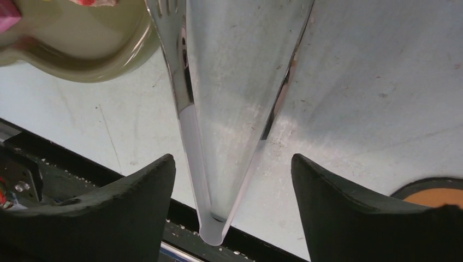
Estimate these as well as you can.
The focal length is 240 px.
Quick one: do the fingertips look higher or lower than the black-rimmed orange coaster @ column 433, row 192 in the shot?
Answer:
higher
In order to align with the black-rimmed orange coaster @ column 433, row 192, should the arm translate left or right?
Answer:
right
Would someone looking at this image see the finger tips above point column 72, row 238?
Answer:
yes
